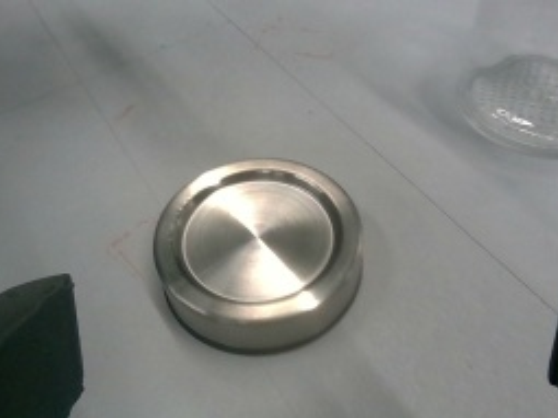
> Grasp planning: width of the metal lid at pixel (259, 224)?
About 2.7 inches, judging by the image.
